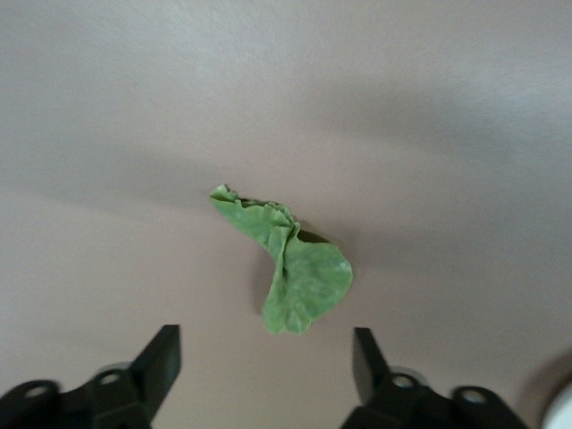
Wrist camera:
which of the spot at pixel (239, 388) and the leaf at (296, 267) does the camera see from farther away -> The spot at pixel (239, 388), by depth.
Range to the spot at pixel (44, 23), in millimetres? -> Roughly 246 millimetres from the viewpoint.
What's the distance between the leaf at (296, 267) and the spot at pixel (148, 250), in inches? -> About 5.3 inches, straight-line.
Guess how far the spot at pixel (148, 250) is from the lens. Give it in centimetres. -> Estimated at 31.2 centimetres.
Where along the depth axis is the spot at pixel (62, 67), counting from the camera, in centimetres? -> I'd say 25.7 centimetres.
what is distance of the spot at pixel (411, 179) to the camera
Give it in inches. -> Around 10.4 inches.
